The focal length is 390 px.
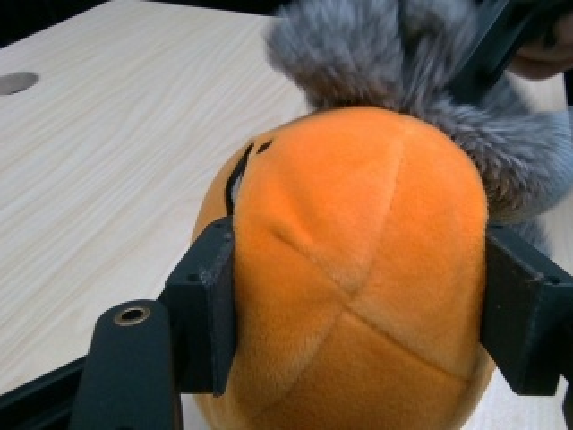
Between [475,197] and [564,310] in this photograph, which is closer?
[564,310]

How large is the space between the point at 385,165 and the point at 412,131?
0.48 inches

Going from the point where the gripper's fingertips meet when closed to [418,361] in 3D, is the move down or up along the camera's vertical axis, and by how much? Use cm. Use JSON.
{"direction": "down", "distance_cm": 2.2}

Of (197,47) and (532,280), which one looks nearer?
(532,280)

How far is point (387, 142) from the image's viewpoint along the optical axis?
8.3 centimetres

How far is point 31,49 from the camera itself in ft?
1.551

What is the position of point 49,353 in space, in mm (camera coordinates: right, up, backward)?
(-118, -70, -204)

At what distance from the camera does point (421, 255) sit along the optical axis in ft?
0.251

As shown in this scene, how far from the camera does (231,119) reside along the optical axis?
34.1cm

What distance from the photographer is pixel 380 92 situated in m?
0.113

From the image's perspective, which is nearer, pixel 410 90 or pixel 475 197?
pixel 475 197

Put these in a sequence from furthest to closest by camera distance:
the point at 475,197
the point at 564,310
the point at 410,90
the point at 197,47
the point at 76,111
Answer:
the point at 197,47 → the point at 76,111 → the point at 410,90 → the point at 475,197 → the point at 564,310

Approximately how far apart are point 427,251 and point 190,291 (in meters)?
0.046

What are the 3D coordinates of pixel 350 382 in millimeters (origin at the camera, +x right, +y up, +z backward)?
(13, -33, -76)

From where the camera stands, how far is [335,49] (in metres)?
0.108

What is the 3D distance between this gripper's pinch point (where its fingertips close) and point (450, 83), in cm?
5.8

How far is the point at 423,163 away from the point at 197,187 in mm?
222

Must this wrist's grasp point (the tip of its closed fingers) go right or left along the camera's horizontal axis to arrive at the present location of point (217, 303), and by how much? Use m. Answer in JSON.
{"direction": "left", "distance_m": 0.032}

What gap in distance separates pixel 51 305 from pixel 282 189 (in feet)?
0.645

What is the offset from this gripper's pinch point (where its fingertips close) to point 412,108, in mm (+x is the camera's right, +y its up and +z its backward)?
(20, 40, -4)

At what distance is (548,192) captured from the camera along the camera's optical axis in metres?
0.119

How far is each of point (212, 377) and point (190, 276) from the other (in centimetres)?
2.0

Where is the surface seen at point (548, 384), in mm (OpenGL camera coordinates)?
(50, -32, -70)

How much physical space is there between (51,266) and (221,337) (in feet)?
0.687

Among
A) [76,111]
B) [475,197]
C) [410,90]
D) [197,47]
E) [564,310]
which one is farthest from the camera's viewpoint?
[197,47]

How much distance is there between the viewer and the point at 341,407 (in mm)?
76

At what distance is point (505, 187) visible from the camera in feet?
0.393
